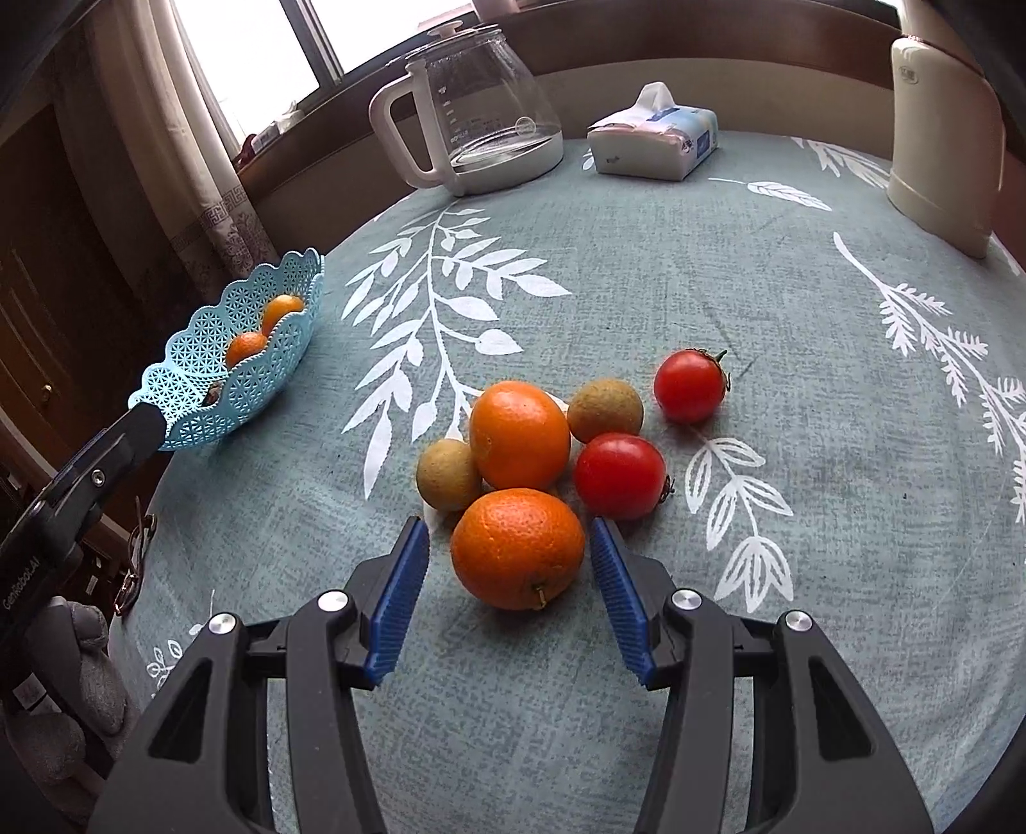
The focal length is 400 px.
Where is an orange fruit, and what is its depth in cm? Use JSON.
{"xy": [518, 543], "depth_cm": 10.2}
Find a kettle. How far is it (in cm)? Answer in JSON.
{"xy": [489, 126], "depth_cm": 33.9}
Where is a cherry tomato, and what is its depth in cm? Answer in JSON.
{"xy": [617, 473], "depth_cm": 11.8}
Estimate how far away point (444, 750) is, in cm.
9.3
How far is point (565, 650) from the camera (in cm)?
10.8
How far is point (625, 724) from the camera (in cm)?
8.6
